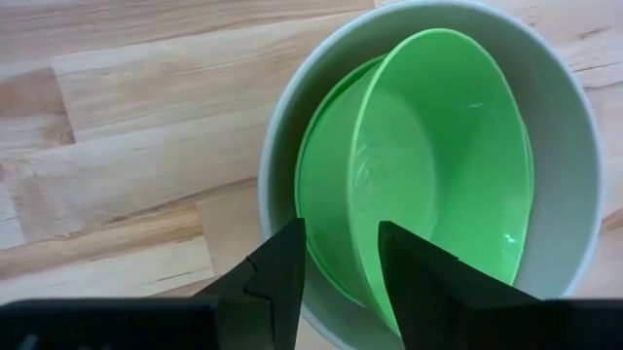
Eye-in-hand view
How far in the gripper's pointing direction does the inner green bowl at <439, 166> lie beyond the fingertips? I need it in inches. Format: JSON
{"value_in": 2.8}
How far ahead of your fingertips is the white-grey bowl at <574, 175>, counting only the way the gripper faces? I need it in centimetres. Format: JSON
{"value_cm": 4.1}
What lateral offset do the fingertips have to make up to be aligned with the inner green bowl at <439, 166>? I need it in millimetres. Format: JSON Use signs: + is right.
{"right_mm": 59}
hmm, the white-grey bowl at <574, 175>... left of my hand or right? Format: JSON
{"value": "right"}
